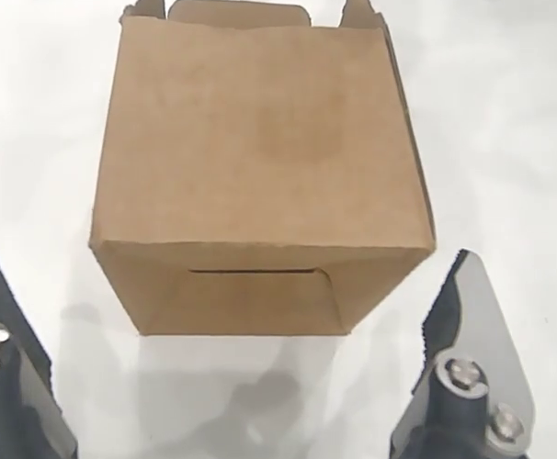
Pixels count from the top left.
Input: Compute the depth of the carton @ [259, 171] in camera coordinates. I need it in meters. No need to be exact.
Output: around 0.10 m
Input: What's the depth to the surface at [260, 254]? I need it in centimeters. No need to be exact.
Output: around 10 cm
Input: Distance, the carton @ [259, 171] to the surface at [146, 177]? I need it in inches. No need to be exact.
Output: around 1 in
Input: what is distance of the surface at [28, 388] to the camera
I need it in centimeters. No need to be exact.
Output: around 7 cm
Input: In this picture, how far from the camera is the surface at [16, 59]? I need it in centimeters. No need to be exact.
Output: around 22 cm
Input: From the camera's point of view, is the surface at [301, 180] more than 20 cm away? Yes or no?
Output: no
